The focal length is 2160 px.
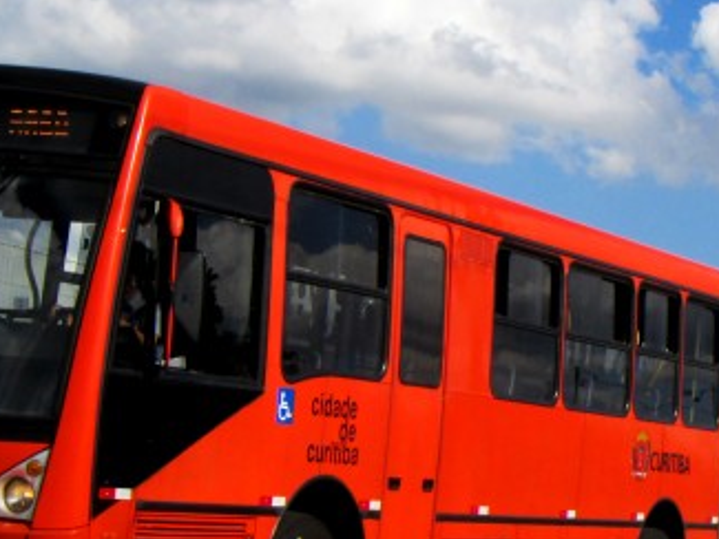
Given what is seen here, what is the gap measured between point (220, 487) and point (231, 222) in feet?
4.85

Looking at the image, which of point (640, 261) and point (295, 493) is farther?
point (640, 261)

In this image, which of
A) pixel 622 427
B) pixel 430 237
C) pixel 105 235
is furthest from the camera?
pixel 622 427

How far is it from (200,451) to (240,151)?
5.78ft

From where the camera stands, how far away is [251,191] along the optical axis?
40.2 ft

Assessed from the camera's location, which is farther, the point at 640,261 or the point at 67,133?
the point at 640,261

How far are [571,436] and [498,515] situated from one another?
1.46 meters

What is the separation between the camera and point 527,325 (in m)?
16.0

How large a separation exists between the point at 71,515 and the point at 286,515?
224 cm

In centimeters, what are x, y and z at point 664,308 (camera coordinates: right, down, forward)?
(265, 34, 1880)

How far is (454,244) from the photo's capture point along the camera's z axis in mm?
14849

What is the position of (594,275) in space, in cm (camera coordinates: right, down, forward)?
(187, 4, 1723)

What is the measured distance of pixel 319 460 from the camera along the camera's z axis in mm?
12887

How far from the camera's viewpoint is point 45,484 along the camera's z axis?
10616 mm

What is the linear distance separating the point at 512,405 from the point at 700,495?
4.55m

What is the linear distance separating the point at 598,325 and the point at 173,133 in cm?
654

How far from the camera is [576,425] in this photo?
55.2 feet

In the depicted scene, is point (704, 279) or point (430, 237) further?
point (704, 279)

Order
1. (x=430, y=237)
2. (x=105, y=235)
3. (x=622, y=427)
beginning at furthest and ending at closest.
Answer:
(x=622, y=427)
(x=430, y=237)
(x=105, y=235)

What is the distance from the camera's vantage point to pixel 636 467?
18055mm

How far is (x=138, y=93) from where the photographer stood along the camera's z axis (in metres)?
11.4

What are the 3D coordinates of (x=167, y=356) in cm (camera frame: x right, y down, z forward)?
(-102, 46, 1139)

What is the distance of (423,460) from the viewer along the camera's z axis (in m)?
14.3
